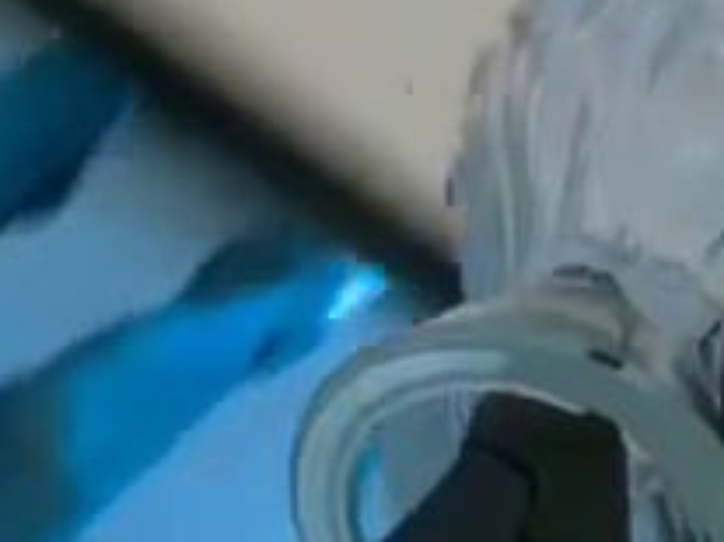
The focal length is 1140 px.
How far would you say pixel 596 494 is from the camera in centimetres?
6.6

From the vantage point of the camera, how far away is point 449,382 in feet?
0.30

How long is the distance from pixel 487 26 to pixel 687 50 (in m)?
0.13

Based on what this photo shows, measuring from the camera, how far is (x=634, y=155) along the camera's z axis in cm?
11.2

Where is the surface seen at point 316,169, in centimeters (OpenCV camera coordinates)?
(-1.0, -2.5, 27.6)

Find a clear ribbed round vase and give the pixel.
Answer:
[683, 166]

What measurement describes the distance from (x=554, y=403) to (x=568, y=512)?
0.02 metres

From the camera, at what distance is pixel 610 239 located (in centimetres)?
10.8

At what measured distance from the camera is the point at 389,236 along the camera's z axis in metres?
0.27

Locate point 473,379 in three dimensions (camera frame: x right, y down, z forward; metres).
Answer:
(0.009, 0.008, 0.090)

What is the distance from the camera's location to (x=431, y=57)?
0.25m

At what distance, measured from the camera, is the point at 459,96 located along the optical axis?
253 millimetres

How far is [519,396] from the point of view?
80mm
